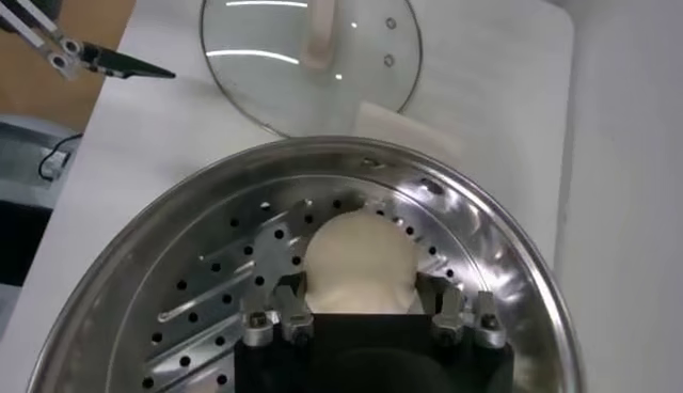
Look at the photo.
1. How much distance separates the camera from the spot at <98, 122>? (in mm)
384 mm
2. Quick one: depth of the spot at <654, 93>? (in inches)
16.0 in
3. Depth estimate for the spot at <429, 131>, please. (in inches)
18.1 in
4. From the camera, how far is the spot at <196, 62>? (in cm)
41.3 cm
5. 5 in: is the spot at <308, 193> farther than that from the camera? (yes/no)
yes
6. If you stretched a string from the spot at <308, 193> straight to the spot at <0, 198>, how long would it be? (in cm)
85.5 cm
